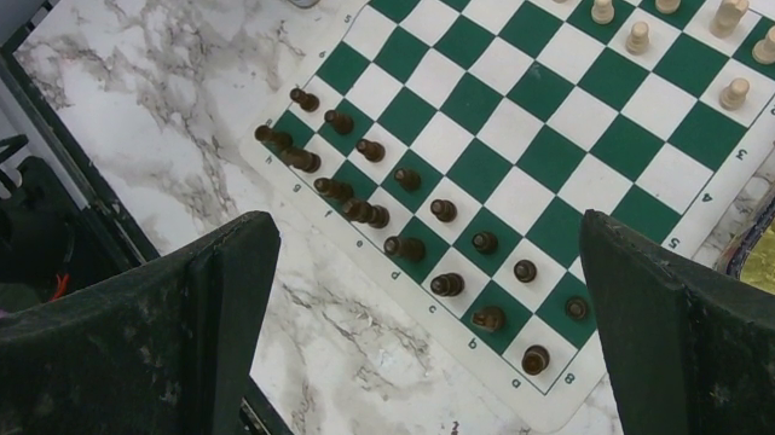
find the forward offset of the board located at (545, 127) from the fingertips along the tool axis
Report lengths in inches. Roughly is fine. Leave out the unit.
7
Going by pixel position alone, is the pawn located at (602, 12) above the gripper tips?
yes
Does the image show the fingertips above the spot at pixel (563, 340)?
yes
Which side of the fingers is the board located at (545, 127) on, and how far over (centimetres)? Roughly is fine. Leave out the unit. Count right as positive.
+8
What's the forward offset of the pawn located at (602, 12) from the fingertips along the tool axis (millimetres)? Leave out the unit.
241
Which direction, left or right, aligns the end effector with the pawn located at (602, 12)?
right
